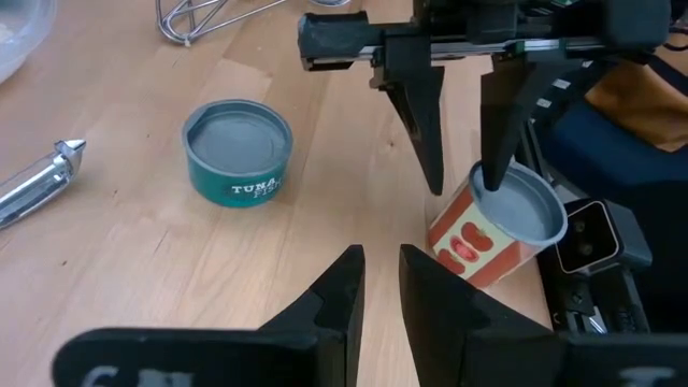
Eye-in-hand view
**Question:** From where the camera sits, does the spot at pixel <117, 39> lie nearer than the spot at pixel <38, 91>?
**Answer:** Nope.

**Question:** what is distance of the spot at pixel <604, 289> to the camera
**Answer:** Approximately 8.7 inches.

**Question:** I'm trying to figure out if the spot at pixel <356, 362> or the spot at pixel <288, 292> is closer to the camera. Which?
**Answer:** The spot at pixel <356, 362>.

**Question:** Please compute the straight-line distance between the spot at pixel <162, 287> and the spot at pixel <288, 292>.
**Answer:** Approximately 2.6 inches.

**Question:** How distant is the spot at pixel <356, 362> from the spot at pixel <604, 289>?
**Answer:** Approximately 8.6 inches.

